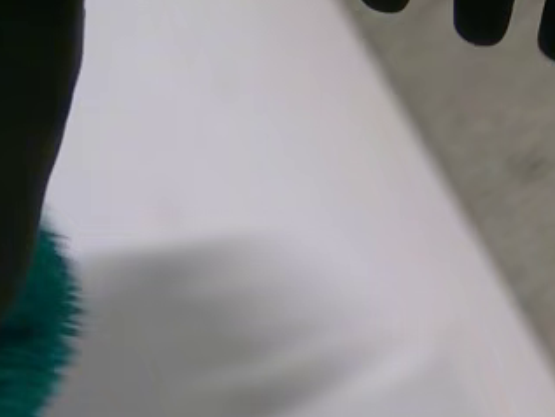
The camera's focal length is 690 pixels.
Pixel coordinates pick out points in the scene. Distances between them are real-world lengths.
The segment joining pixel x=118, y=81 and pixel x=342, y=162 has a length of eighteen centimetres.
From the lens, pixel x=531, y=141 is about fifty-six centimetres away.
Pixel x=335, y=361 and pixel x=531, y=141 are thirty-two centimetres apart.
Looking at pixel x=312, y=170 and pixel x=118, y=81, the camera sits closer to pixel x=118, y=81.
Pixel x=335, y=361 has a depth from the camera of thirty-three centimetres.
In this photo, of pixel x=538, y=319 and pixel x=156, y=360, the more distant one is pixel x=538, y=319.
